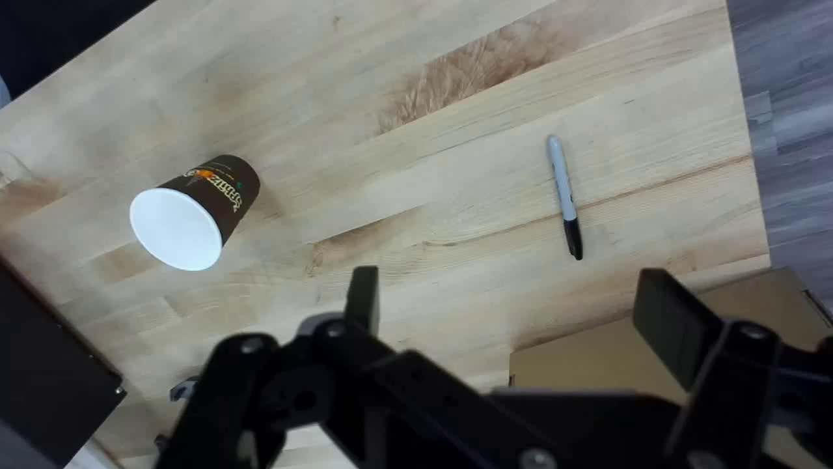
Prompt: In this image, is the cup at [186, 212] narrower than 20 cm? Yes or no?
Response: yes

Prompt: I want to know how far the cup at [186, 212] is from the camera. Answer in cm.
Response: 42.1 cm

